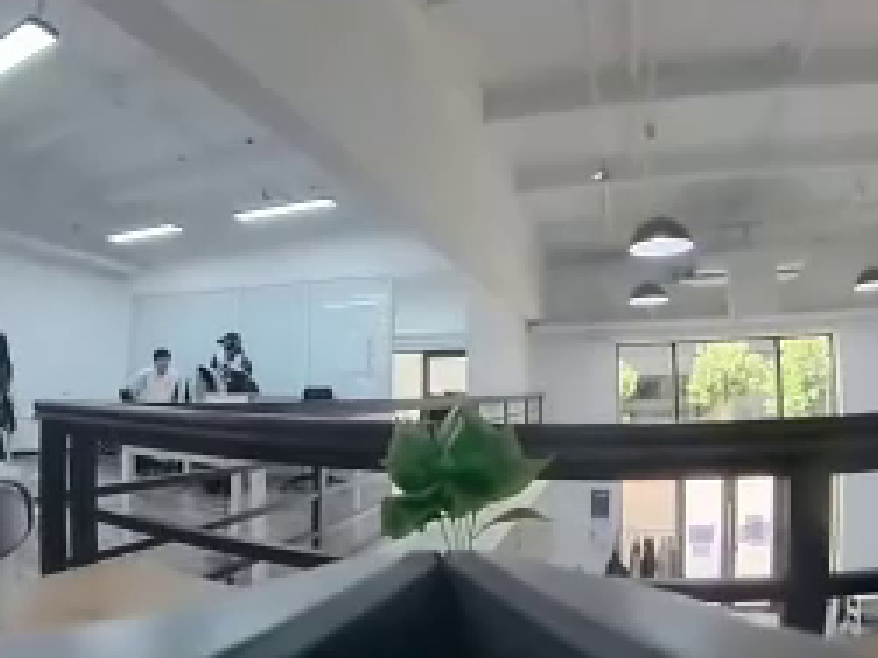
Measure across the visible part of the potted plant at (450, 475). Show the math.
Real span ≈ 13.9 cm
Endpoints: (385, 470), (535, 482)
Span in pixels = sqrt((535 - 385)^2 + (482 - 470)^2) = 150 px
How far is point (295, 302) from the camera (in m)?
5.713
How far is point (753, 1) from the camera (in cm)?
308.1
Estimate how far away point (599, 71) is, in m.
4.068
